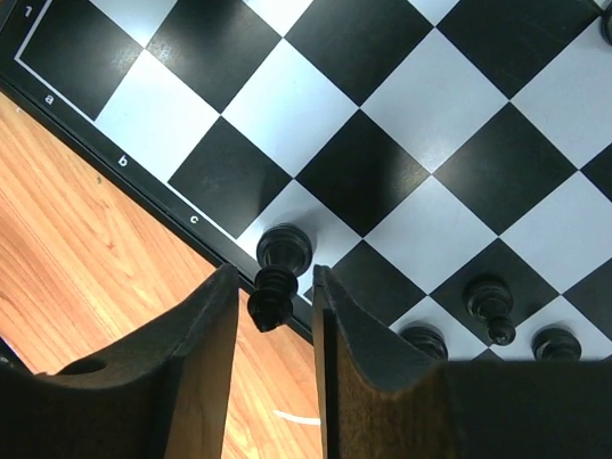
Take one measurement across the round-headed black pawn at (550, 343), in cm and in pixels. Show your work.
Physical size ≈ 1.6 cm
Edges: (532, 343), (579, 343)
Apparent size = 579 − 532 = 47 px
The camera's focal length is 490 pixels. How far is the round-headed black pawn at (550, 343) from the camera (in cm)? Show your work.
Distance from the camera = focal length × physical size / apparent size = 490 × 1.6 / 47 = 16.7 cm
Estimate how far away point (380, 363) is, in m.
0.08
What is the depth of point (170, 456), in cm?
6.9
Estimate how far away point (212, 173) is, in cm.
16.7
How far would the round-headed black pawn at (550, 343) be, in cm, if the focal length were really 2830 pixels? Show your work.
Distance from the camera = focal length × physical size / apparent size = 2830 × 1.6 / 47 = 96.3 cm
